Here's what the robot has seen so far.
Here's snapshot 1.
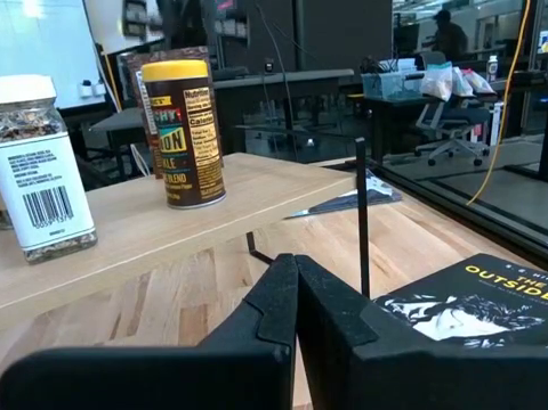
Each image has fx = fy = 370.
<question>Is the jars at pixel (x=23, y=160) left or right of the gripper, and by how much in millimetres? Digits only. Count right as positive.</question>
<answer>-151</answer>
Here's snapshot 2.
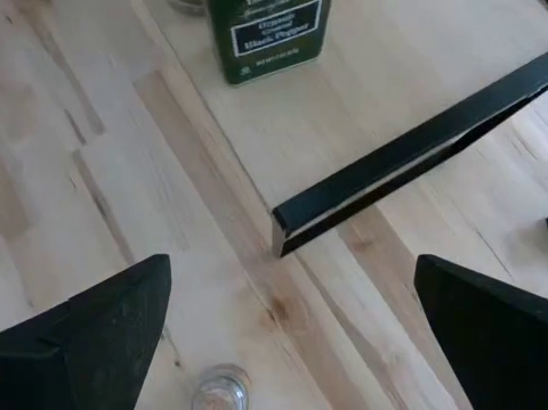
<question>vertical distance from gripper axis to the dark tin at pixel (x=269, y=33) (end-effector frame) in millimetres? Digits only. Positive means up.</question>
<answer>+72</answer>
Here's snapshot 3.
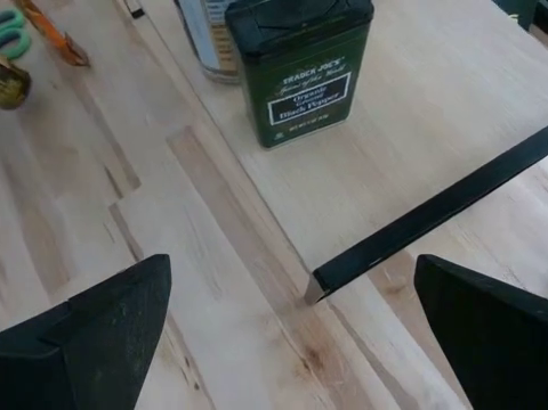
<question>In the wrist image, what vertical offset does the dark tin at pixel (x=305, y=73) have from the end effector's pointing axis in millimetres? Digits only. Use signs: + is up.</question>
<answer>+54</answer>
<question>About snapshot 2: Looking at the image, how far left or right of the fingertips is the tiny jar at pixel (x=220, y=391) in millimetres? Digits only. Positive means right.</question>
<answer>-39</answer>
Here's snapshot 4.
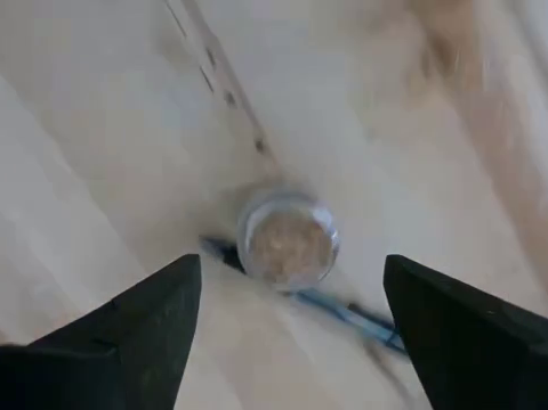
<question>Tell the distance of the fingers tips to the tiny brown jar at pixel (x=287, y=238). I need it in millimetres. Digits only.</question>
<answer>77</answer>
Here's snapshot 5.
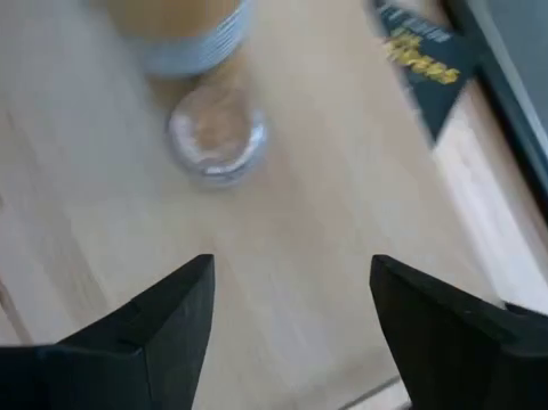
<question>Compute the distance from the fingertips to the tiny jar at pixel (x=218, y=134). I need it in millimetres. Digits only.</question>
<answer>107</answer>
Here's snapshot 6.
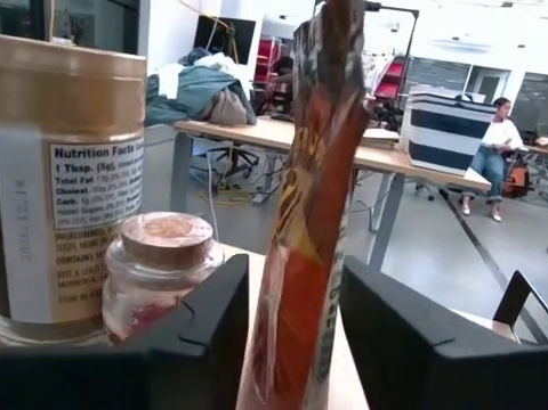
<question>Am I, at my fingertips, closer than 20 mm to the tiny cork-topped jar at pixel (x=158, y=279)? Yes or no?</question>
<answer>no</answer>
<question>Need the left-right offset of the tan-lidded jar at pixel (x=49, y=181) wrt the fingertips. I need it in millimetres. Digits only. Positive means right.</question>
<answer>-75</answer>
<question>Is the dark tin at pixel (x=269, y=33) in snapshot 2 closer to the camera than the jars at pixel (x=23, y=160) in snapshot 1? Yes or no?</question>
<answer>yes</answer>
